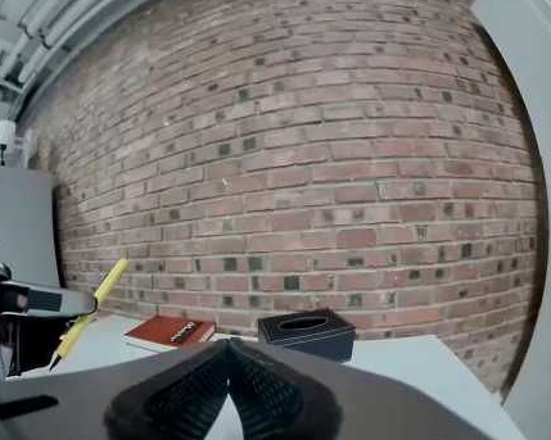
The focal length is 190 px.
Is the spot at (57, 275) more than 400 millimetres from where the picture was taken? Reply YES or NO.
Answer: YES
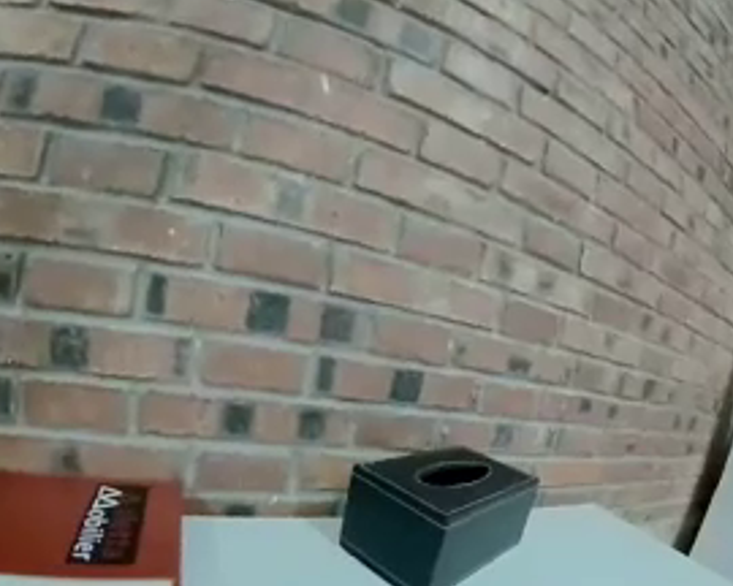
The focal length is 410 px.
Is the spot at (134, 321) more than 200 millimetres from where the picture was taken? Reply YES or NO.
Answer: YES
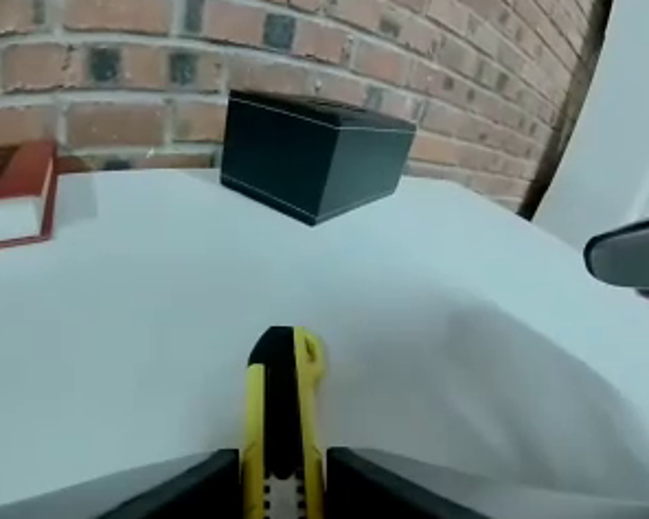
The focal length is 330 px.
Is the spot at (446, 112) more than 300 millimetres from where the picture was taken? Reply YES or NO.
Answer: YES
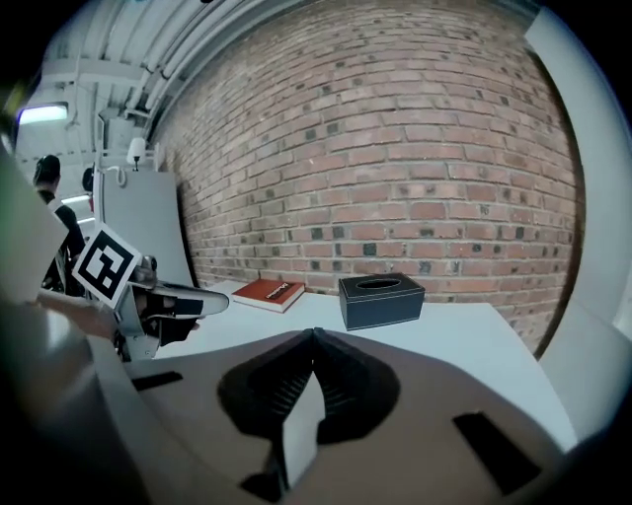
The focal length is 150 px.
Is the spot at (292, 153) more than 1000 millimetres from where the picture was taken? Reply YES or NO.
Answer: NO
